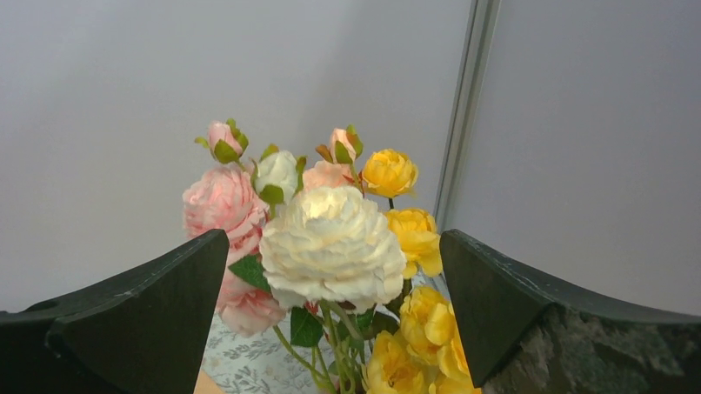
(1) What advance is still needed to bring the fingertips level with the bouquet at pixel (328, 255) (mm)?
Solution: 17
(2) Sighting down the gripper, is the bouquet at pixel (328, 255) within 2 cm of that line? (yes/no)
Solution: no
